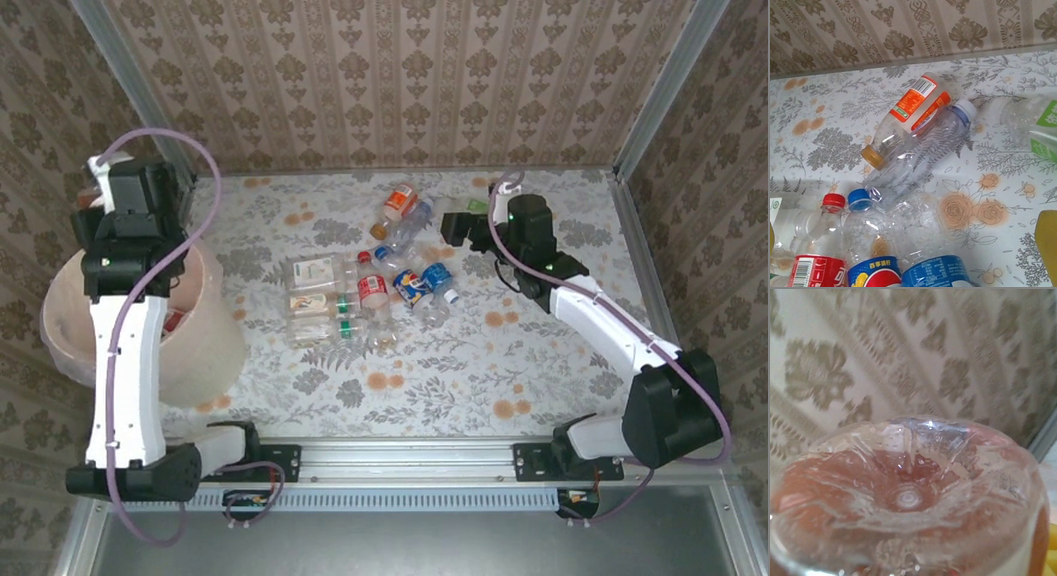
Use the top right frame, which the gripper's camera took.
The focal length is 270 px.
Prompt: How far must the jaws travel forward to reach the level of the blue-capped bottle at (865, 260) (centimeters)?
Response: 13.0 centimeters.

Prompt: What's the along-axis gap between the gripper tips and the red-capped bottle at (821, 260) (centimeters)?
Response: 13.2 centimeters.

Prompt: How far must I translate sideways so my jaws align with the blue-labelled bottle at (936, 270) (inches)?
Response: 1.2 inches right.

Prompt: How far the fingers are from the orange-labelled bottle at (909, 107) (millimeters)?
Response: 285 millimeters.

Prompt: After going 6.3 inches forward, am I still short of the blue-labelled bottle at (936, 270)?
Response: No.

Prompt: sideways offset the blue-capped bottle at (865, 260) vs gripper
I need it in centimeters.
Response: 3.9 centimeters left.

